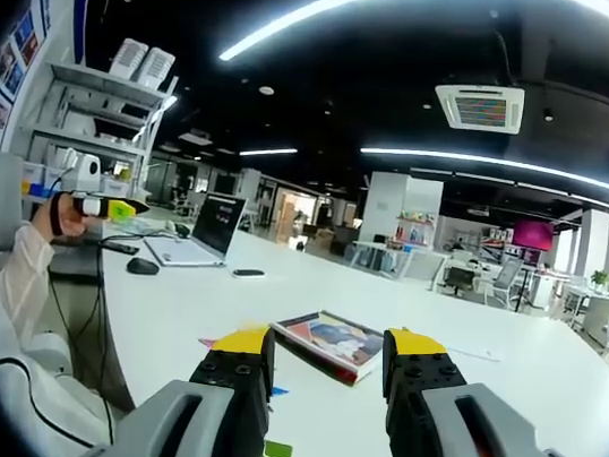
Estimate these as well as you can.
[INFO] pixel [445, 171] observed depth (meters): 4.19
[INFO] larger camera distance pixel [478, 105] or pixel [204, 165]: pixel [204, 165]
[INFO] depth of pixel [283, 166] (meters): 5.09
[INFO] Euclidean distance pixel [473, 120] to pixel [478, 105] (meters): 0.30
